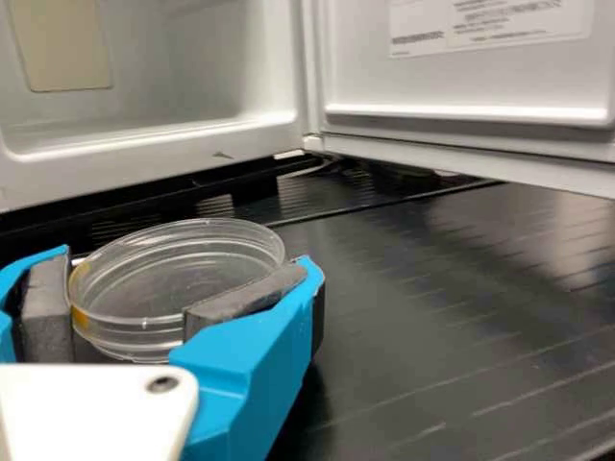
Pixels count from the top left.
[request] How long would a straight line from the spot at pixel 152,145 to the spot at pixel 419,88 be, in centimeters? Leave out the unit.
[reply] 21.7
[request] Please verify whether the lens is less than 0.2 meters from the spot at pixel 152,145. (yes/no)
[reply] No
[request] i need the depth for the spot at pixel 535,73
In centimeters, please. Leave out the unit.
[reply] 24.8
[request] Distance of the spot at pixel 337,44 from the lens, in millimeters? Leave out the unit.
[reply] 394
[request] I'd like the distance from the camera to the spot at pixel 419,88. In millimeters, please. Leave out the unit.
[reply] 326
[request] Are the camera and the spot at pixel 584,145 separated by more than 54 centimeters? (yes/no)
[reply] No
